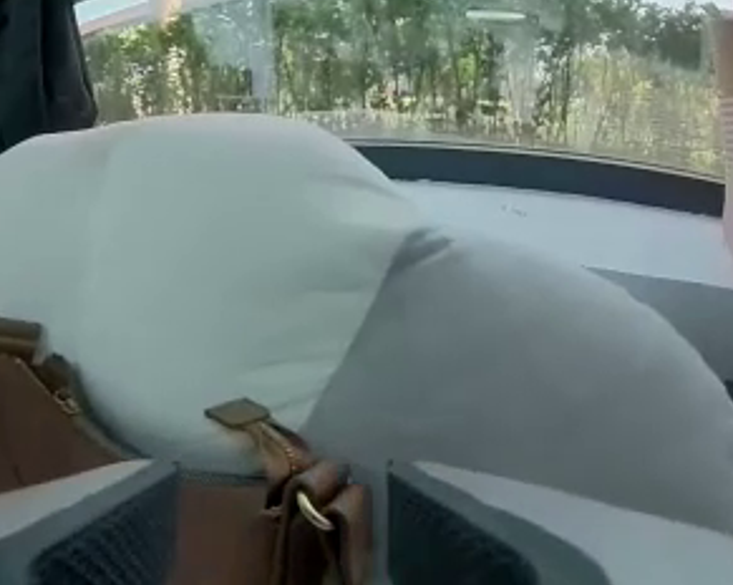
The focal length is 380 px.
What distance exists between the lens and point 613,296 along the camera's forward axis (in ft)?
0.558

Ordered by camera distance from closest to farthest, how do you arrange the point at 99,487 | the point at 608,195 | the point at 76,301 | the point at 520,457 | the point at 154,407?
the point at 99,487, the point at 520,457, the point at 154,407, the point at 76,301, the point at 608,195

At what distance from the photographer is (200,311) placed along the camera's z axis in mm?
203

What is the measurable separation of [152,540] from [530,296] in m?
0.166

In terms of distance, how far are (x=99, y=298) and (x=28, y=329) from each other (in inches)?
2.66

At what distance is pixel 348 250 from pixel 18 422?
24.4 cm

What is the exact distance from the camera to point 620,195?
53.2cm

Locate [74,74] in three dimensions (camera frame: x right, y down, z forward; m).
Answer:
(-0.492, -0.387, 0.475)

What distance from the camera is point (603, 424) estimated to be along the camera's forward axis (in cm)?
13.2

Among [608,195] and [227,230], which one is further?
[608,195]

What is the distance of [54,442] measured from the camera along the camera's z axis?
0.580 feet

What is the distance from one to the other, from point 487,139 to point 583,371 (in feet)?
1.726

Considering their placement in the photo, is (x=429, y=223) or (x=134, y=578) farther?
(x=429, y=223)

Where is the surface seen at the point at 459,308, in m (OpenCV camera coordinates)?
(0.043, 0.008, 0.178)

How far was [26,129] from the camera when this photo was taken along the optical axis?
1.397ft

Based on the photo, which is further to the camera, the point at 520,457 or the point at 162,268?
the point at 162,268

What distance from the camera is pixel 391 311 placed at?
0.642 ft

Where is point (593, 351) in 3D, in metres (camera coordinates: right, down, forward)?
(0.092, 0.024, 0.148)

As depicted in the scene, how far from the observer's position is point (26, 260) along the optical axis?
224 millimetres

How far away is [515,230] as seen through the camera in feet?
1.314

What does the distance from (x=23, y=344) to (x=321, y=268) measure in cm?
22.3

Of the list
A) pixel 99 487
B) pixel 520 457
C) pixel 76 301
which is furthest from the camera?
pixel 76 301

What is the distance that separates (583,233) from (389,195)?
0.284m
